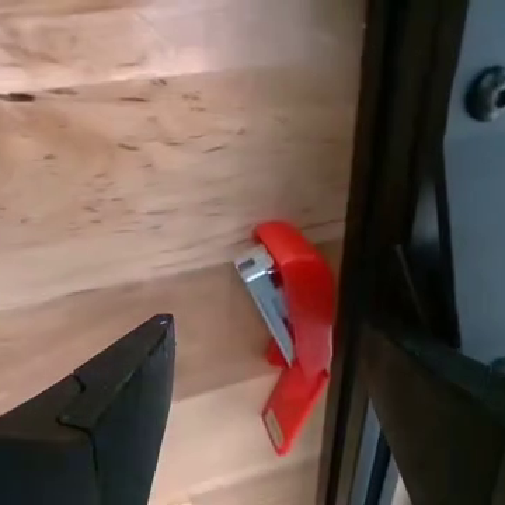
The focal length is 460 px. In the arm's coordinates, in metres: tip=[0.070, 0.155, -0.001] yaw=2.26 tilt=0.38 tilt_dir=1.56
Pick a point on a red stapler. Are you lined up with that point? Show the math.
Red stapler: pixel (286, 330)
Spot straight below the gripper: (264, 309)
Gap right in the picture ≈ 0.006 m
Gap up in the picture ≈ -0.008 m
Picture right, in the arm's axes = (cos(yaw), sin(yaw)) = (cos(2.26), sin(2.26)) = (-0.636, 0.772)
Picture up, in the arm's axes = (-sin(yaw), cos(yaw)) = (-0.772, -0.636)
Move = gap right × picture right + gap up × picture up = 0.006 × (-0.636, 0.772) + (-0.008) × (-0.772, -0.636) = (0.002, 0.010) m
Target = tip + move = (0.070, 0.155) + (0.002, 0.010) = (0.072, 0.165) m
Length of the move = √(0.002² + 0.010²) = 0.010 m
Lined up (within 0.02 m)? 0.010 < 0.02, so yes
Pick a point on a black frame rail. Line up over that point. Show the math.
Black frame rail: pixel (392, 211)
Spot straight below the gripper: (264, 309)
Gap right in the picture ≈ 0.025 m
Gap up in the picture ≈ 0.029 m
Picture right, in the arm's axes = (cos(yaw), sin(yaw)) = (cos(2.26), sin(2.26)) = (-0.636, 0.772)
Picture up, in the arm's axes = (-sin(yaw), cos(yaw)) = (-0.772, -0.636)
Move = gap right × picture right + gap up × picture up = 0.025 × (-0.636, 0.772) + 0.029 × (-0.772, -0.636) = (-0.038, 0.001) m
Target = tip + move = (0.070, 0.155) + (-0.038, 0.001) = (0.032, 0.156) m
Length of the move = √((-0.038)² + 0.001²) = 0.038 m
Lined up before the move (within 0.02 m)? 0.038 ≥ 0.02, so no
